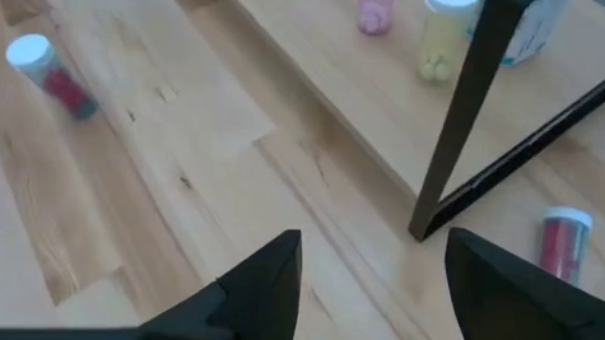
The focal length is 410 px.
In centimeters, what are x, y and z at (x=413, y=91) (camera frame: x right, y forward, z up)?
(6.9, 25.0, 4.9)

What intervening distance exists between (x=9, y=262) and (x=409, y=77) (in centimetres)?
27.9

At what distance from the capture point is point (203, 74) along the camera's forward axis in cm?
33.5

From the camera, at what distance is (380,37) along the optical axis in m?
0.27

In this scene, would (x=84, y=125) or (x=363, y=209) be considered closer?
(x=363, y=209)

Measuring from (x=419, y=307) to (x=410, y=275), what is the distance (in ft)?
0.06

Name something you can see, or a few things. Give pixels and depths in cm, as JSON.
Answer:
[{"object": "pink-red vial", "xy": [559, 243], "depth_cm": 22.4}]

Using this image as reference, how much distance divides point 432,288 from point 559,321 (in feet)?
0.62

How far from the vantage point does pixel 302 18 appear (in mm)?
291

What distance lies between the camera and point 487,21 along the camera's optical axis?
0.11 meters

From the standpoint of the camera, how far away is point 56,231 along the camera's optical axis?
0.923 feet

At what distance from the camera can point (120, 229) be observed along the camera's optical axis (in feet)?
0.91

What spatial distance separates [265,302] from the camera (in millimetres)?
71

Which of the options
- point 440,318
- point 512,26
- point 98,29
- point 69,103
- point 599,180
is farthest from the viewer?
point 98,29

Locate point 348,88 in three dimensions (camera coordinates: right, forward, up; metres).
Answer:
(0.029, 0.257, 0.051)

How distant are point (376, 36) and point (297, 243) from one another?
0.701 feet

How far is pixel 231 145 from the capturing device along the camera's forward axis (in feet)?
0.98

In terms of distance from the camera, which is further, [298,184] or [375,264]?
[298,184]
